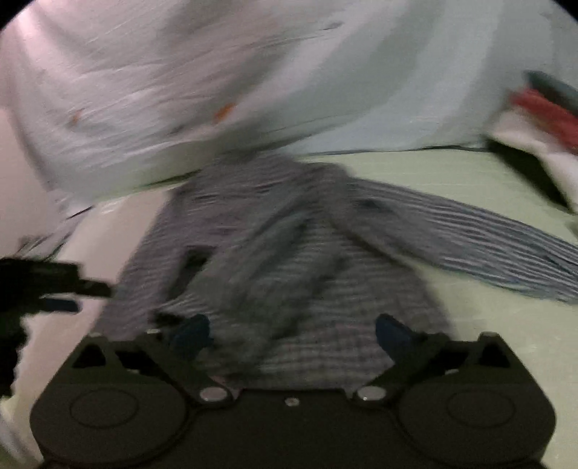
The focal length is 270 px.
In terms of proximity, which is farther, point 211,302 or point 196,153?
point 196,153

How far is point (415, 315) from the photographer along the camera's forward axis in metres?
0.23

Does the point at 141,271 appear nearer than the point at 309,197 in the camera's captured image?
Yes

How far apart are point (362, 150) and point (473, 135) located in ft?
0.89

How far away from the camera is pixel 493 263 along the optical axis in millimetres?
247

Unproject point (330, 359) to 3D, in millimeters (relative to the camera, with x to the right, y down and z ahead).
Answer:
(27, 88, 210)

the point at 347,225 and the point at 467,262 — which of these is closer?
the point at 467,262

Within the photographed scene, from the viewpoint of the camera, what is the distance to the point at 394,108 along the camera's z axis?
1.577 ft

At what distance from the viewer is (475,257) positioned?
10.16 inches

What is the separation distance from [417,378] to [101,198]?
3.055 feet

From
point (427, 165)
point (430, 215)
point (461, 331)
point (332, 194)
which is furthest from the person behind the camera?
point (427, 165)

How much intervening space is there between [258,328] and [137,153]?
0.58 meters

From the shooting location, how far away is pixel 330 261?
304 mm

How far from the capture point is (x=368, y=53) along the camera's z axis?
40.1 cm

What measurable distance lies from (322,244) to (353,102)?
0.34m

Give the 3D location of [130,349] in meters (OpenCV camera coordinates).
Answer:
(-0.054, 0.032, 0.072)

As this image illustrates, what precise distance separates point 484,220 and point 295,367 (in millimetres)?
297

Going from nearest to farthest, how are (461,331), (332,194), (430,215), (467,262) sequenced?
(461,331), (467,262), (430,215), (332,194)

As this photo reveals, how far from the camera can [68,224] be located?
0.66 metres

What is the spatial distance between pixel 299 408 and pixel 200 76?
0.60 meters

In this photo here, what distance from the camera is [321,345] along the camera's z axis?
22.1cm

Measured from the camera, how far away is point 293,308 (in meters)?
0.26

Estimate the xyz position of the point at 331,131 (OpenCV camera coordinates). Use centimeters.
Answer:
(7.4, -26.0, 53.8)
